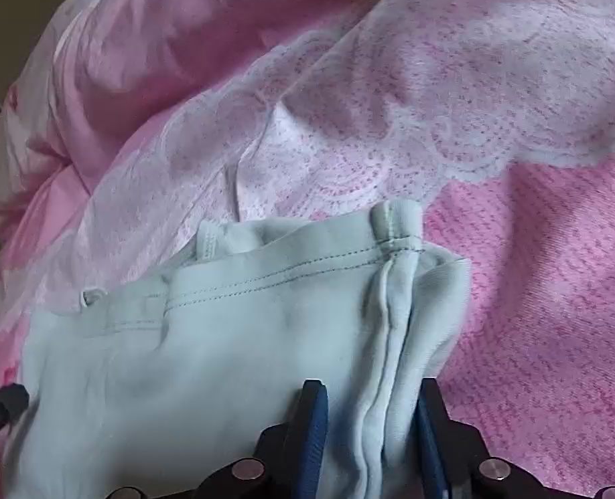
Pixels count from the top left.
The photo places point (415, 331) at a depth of 104mm.
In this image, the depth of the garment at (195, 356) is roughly 160mm.
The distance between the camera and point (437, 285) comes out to 108mm.
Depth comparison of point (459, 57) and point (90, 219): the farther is point (90, 219).
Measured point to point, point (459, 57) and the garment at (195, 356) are 154mm apart.
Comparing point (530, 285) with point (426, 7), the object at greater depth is point (426, 7).
